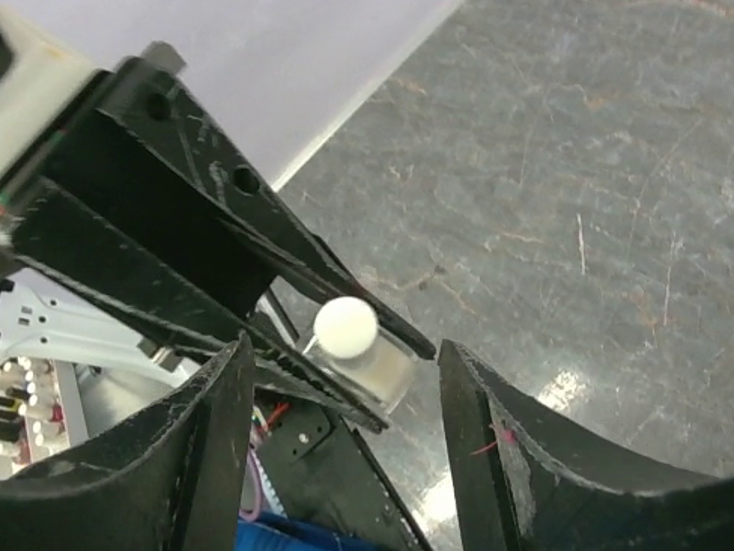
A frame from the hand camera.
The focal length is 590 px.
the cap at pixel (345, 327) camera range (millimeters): 150
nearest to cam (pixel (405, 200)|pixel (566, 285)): pixel (566, 285)
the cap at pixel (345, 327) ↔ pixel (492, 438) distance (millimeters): 63
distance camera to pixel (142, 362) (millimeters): 564
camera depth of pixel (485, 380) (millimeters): 114
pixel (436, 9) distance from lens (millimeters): 825
